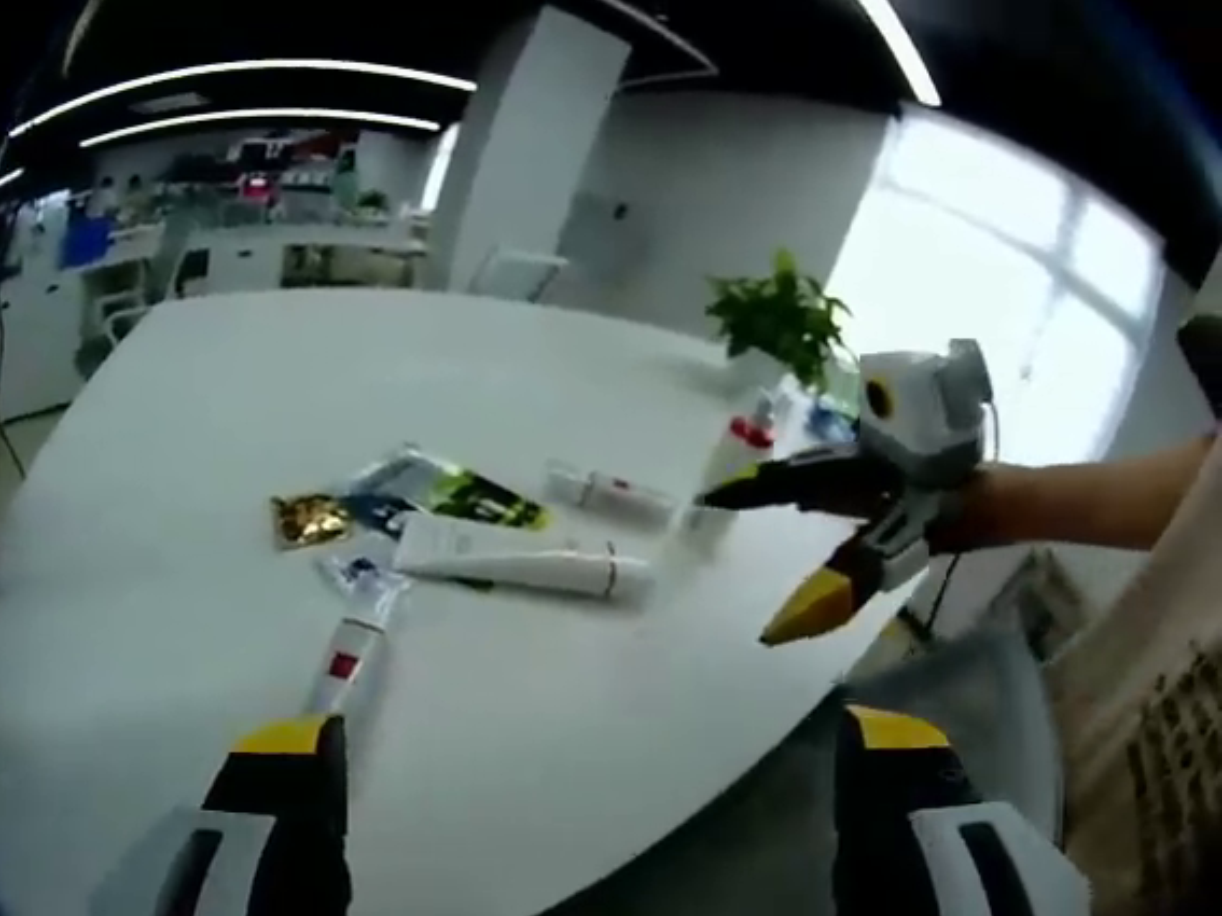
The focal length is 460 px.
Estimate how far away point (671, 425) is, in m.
0.696
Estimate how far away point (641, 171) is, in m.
2.519
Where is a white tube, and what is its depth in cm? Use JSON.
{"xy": [449, 548], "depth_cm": 31.4}
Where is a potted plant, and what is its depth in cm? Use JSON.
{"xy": [779, 322], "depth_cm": 90.6}
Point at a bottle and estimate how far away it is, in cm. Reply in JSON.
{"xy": [744, 445], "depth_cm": 37.0}
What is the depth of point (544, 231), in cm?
252.6
